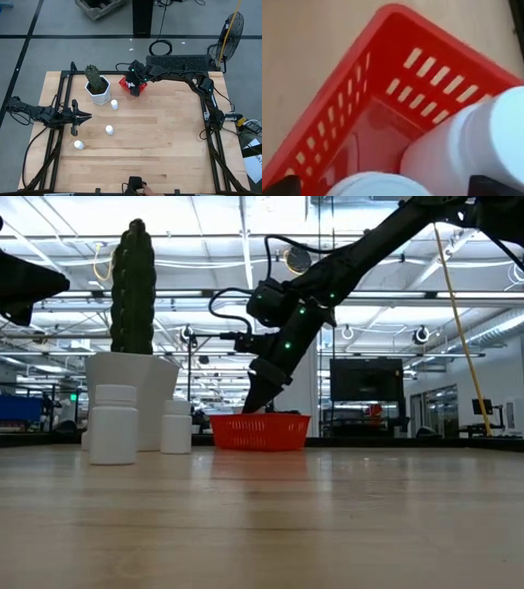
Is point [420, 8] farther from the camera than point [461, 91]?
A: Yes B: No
A
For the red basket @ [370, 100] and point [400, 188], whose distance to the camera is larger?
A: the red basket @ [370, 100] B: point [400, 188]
A
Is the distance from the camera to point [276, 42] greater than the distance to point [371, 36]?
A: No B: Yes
B
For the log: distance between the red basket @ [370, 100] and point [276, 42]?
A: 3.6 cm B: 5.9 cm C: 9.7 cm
B
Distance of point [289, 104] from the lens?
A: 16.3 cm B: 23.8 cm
A
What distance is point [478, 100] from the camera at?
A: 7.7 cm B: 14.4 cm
B
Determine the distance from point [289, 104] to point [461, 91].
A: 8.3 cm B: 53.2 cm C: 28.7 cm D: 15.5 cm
A
